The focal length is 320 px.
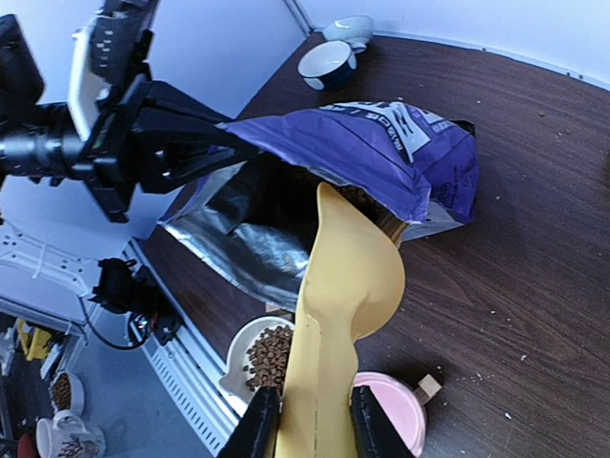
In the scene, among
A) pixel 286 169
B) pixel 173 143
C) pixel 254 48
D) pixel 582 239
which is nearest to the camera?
pixel 173 143

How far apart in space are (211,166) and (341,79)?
1.461 ft

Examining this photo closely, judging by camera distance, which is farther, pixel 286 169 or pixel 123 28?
pixel 286 169

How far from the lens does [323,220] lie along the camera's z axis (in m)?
0.15

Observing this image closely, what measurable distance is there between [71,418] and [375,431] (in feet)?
2.36

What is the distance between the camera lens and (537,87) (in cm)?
41.1

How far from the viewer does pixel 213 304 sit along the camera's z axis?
51.7 cm

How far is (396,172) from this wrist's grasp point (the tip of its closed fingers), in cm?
13.4

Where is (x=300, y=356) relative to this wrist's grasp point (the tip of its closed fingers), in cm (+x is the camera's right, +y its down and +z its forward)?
(-0.5, -1.3, 0.6)

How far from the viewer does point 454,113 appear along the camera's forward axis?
1.520 feet

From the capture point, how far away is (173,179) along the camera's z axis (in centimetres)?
20.2

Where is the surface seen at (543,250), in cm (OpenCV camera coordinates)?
(28.7, 2.9, 32.5)

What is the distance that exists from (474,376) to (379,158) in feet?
0.93

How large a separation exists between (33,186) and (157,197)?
29.8 centimetres

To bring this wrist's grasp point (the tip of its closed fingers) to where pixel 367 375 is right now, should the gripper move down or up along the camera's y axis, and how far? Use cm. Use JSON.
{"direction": "down", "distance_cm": 10.4}

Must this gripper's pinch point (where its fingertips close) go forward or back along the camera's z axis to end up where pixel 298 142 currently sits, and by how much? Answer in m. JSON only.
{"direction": "forward", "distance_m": 0.085}

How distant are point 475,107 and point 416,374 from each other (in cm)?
40.6

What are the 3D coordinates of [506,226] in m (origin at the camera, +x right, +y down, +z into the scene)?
(0.251, 0.000, 0.361)

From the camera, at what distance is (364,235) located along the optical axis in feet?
0.46

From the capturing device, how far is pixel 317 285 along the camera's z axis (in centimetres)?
12.3

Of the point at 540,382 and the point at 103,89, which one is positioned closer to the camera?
the point at 103,89

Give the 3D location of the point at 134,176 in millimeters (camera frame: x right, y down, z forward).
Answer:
(-113, -33, 187)

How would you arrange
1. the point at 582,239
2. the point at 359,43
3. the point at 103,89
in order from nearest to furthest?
the point at 103,89
the point at 582,239
the point at 359,43

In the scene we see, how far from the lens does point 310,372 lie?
0.09 meters

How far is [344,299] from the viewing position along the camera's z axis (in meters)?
0.12

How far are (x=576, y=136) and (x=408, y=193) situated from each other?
393 millimetres

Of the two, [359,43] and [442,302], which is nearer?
[442,302]
